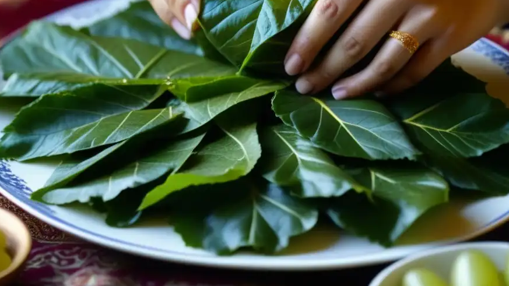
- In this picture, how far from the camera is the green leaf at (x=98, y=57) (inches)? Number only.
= 26.8
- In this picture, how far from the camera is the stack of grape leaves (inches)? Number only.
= 23.0
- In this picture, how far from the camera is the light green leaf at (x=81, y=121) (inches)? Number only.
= 23.9
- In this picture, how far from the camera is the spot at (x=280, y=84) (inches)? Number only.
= 23.9
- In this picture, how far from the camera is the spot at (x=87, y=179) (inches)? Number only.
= 22.0
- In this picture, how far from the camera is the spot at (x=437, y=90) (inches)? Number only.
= 23.9
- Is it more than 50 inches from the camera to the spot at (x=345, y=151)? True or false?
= false
